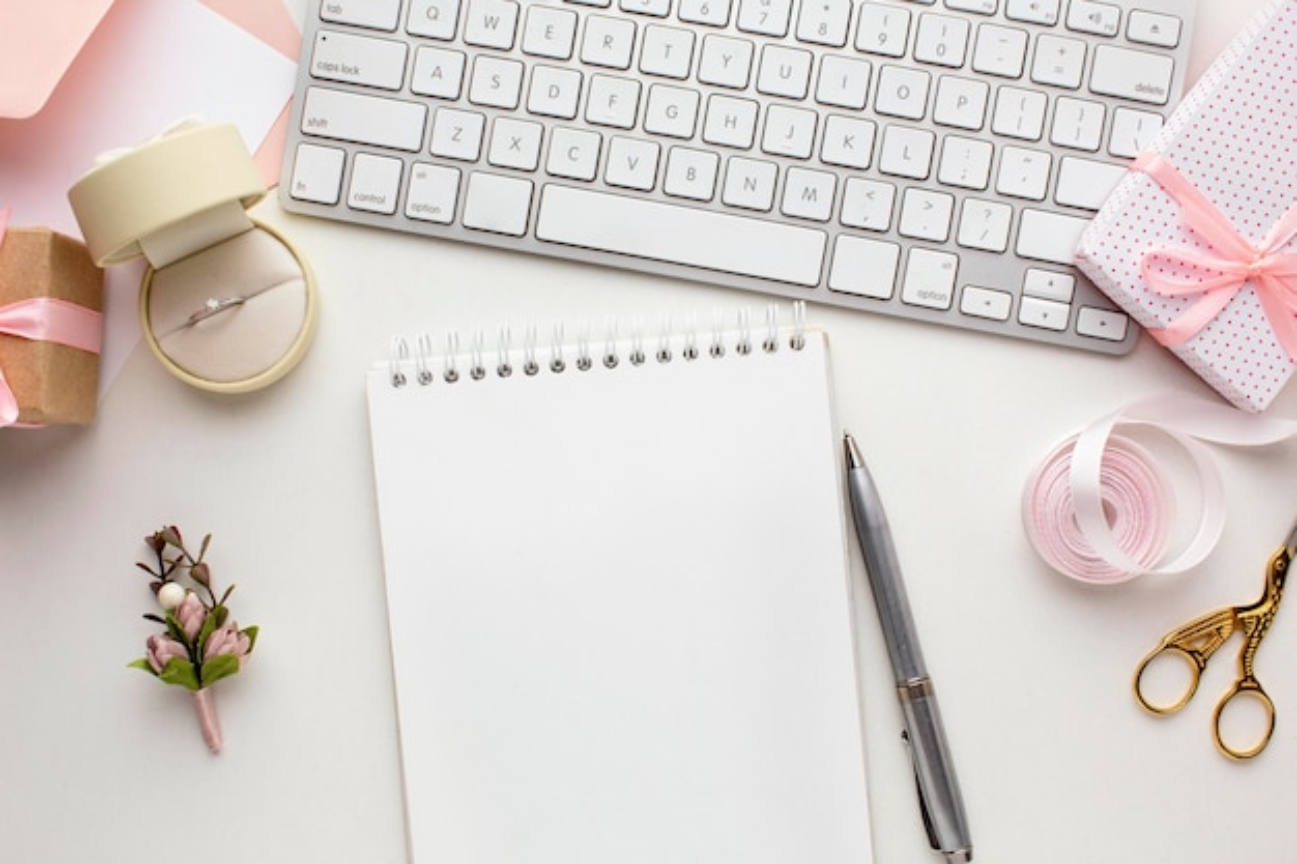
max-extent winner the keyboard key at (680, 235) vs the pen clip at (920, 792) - The keyboard key
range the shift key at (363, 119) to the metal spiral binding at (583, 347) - 10.1 cm
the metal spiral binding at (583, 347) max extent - 13.3 cm
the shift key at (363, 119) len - 3.8 cm
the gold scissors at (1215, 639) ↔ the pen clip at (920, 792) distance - 10.7 cm
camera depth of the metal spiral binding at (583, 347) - 63.1 cm
